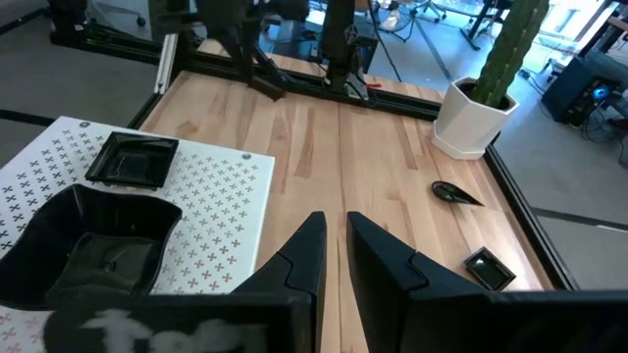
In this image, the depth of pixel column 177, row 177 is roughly 0.310 m.
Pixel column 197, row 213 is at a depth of 0.286 m.
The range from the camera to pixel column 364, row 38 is 0.678 m.
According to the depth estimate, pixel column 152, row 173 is 0.291 m from the camera.
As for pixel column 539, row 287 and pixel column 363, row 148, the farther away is pixel column 363, row 148.
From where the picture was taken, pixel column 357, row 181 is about 0.593 m away.
